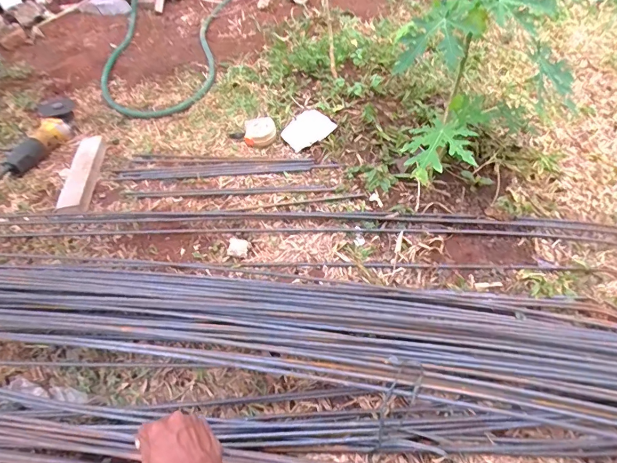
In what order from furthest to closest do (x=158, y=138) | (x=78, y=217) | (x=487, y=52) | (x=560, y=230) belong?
(x=487, y=52), (x=158, y=138), (x=78, y=217), (x=560, y=230)

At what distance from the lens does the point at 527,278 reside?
760 mm

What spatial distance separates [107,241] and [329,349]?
57.6cm

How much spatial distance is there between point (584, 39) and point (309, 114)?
3.237ft

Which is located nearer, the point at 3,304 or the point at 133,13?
the point at 3,304

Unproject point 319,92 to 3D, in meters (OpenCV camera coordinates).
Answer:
(0.032, -0.396, 1.113)

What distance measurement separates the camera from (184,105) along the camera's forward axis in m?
1.23

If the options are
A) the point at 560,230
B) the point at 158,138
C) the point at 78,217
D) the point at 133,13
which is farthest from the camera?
the point at 133,13

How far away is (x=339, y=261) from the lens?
2.637ft

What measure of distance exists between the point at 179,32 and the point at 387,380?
160.3 centimetres

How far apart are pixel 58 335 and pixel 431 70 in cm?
117.0

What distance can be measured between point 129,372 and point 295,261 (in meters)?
0.38

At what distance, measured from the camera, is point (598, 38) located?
1.27m

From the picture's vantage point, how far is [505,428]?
1.898 ft

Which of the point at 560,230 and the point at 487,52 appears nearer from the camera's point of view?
the point at 560,230

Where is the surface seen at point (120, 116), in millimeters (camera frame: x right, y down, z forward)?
(-614, -376, 1277)

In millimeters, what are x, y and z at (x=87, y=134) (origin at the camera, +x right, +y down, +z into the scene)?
(-680, -300, 1202)

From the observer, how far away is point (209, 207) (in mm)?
914

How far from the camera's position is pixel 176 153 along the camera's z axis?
3.441ft

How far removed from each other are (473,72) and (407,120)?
1.232ft

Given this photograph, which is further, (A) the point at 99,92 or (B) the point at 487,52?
(A) the point at 99,92

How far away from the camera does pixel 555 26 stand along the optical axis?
134.9cm

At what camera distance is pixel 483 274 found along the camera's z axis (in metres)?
0.77
